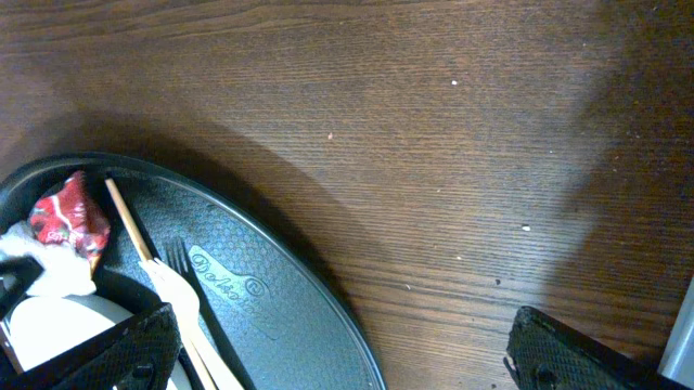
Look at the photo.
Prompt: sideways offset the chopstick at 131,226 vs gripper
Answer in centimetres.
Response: Left: 14.9 centimetres

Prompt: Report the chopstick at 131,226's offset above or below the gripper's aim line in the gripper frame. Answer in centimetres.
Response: Down: 5.2 centimetres

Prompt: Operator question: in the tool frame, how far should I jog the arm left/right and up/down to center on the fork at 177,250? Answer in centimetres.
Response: Left: 11.7 centimetres, down: 6.7 centimetres

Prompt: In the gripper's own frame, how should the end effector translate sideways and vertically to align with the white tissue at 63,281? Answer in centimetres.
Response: Left: 21.0 centimetres, down: 9.6 centimetres

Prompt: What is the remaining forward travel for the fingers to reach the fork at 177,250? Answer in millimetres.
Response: Around 134 millimetres

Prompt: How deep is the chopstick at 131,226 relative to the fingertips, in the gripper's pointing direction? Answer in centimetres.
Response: Around 14.0 centimetres

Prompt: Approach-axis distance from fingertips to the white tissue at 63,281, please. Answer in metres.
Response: Around 0.136 metres

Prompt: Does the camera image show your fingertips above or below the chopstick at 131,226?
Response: Below

